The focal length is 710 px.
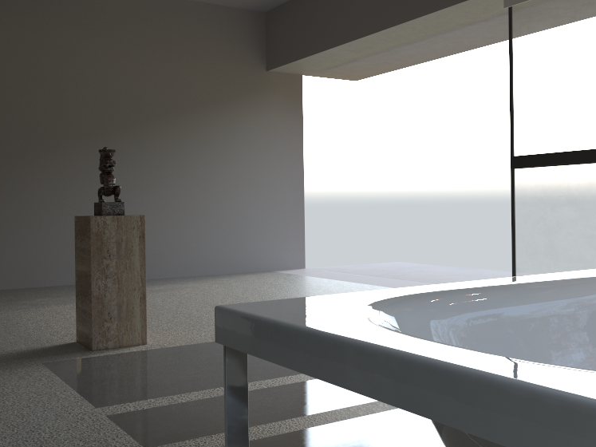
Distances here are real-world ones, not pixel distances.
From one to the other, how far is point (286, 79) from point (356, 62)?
1003 mm

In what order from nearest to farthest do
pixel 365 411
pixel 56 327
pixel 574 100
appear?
pixel 365 411, pixel 56 327, pixel 574 100

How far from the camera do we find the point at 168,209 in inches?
300

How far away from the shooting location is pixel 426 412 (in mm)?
999

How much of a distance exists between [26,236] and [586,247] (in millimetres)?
5507

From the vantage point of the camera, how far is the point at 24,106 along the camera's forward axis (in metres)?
6.88

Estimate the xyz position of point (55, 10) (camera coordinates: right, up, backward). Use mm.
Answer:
(-2364, 2077, -7010)

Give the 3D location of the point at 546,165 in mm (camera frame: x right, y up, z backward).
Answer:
(1741, 405, -4870)

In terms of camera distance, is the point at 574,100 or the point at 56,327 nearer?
the point at 56,327

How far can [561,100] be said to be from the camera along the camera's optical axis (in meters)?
7.25

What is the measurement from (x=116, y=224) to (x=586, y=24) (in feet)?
18.2

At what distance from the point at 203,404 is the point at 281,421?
1.24 ft

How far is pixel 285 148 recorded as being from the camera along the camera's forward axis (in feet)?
27.4

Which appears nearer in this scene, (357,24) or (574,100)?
(357,24)

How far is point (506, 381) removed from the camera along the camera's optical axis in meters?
0.87

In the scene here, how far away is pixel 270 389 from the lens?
286 centimetres

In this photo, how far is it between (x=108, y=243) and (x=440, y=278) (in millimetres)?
4033

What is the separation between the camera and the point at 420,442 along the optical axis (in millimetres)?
2160

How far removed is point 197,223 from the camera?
25.6 ft

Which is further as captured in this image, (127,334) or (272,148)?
(272,148)

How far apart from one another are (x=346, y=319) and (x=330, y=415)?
1199 millimetres

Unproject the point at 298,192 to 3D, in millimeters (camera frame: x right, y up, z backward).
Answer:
(12, 367, -8445)

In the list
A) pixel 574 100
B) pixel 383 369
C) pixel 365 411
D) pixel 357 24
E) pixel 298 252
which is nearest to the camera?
pixel 383 369
